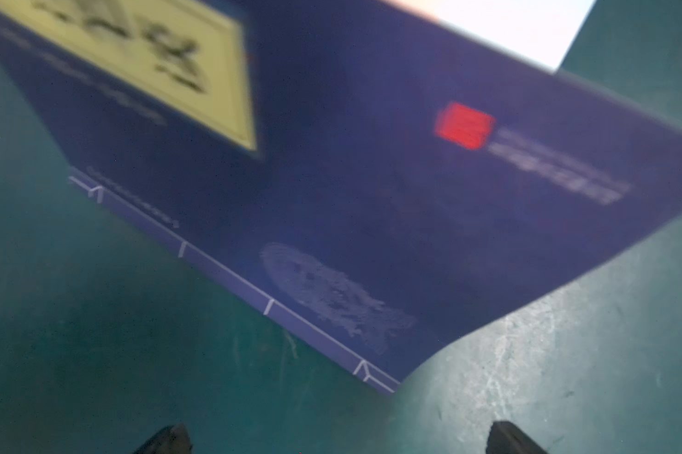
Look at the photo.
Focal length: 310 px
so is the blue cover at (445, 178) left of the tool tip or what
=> No
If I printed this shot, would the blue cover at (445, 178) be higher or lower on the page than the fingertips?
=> Higher
